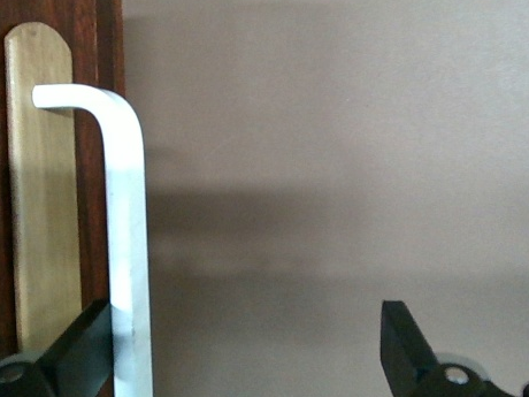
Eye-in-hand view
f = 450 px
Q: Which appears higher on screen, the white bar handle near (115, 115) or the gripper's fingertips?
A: the white bar handle near (115, 115)
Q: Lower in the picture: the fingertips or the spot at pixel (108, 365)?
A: the spot at pixel (108, 365)
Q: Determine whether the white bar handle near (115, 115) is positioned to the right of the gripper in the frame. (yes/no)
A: no
